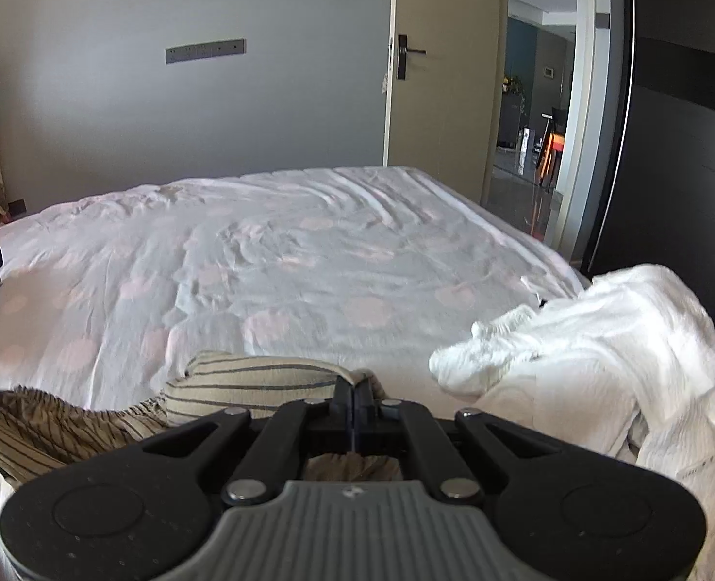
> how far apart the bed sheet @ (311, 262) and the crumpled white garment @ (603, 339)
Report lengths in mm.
Straight line: 477 mm.
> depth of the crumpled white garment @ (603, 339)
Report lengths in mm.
I'd say 296 mm.
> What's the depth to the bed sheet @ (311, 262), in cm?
Roughly 63.5 cm.
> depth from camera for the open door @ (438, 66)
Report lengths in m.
It's roughly 1.649 m from the lens.
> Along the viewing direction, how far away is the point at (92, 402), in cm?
Roughly 34.4 cm.
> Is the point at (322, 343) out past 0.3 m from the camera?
Yep
